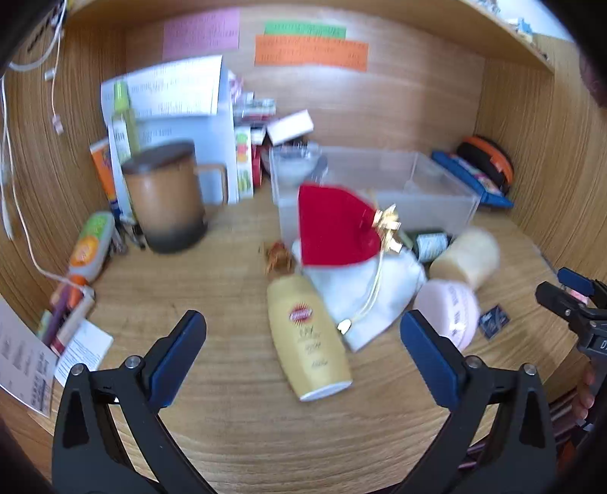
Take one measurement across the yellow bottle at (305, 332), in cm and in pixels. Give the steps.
Actual size: about 4.7 cm
Endpoints: (273, 344), (334, 323)
Size in pixels = sqrt((334 - 273)^2 + (344 - 323)^2) = 65 px
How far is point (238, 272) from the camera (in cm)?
23.1
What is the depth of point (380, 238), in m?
0.178
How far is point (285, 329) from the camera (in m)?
0.159
